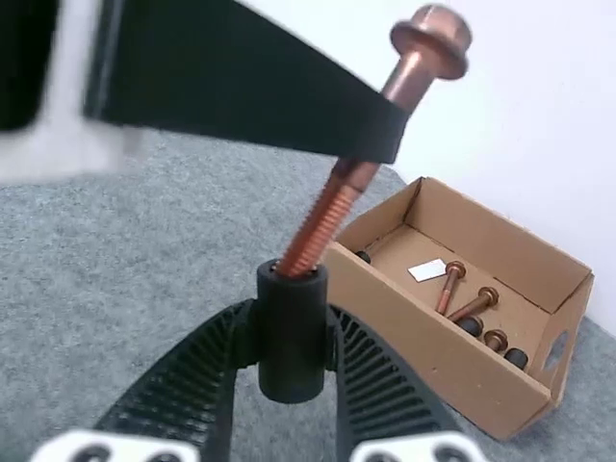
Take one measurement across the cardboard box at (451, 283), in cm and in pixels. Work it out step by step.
Actual size: about 20.0 cm
Edges: (362, 215), (566, 372)
Size in the image = sqrt((566 - 362)^2 + (372 - 215)^2) = 257 px
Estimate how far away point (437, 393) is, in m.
0.341
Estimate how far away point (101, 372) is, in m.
0.291
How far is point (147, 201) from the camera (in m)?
0.426
